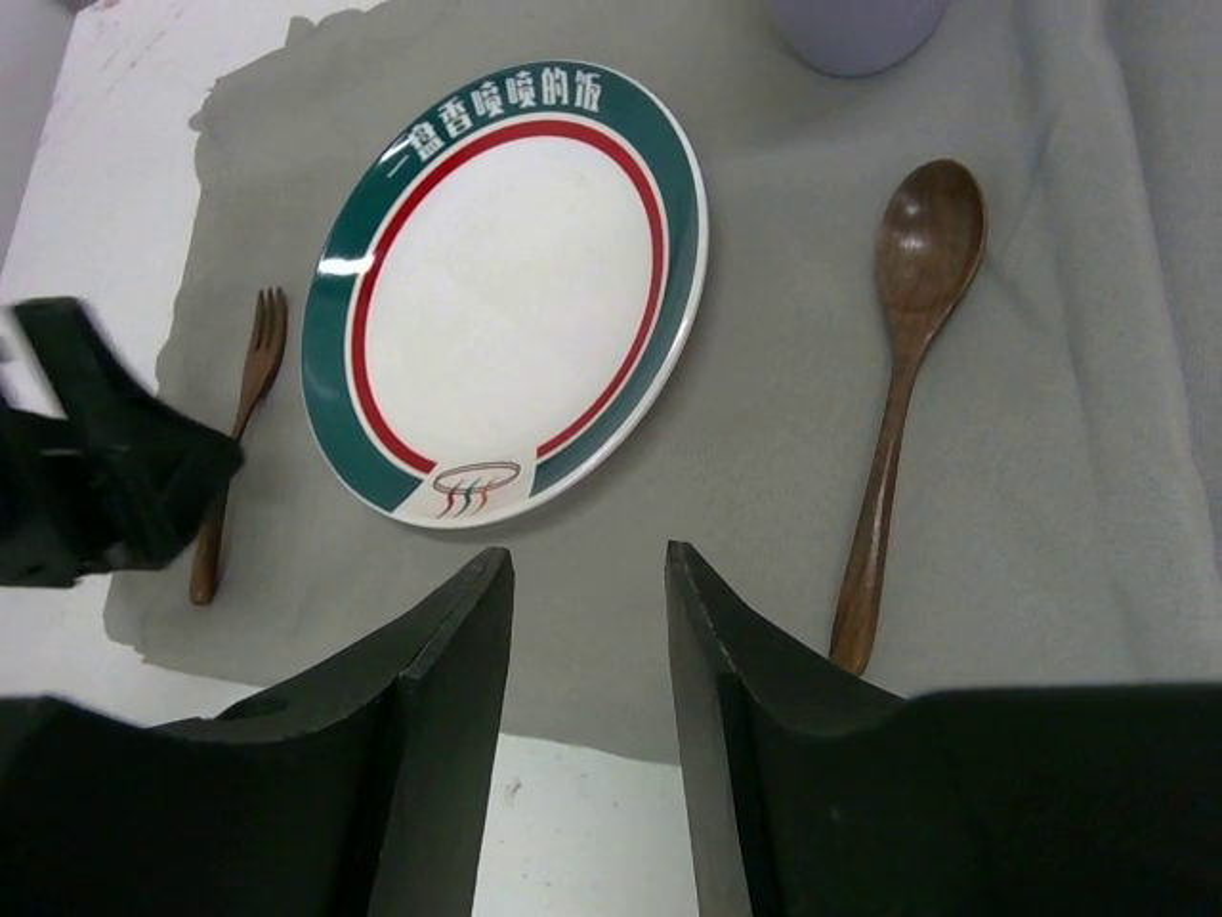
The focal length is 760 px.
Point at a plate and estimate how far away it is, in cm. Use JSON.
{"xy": [503, 304], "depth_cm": 31.8}
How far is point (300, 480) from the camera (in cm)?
35.5
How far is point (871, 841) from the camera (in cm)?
4.0
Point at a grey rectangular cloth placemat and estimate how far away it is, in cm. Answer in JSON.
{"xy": [1054, 539], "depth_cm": 20.9}
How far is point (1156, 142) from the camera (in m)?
0.221
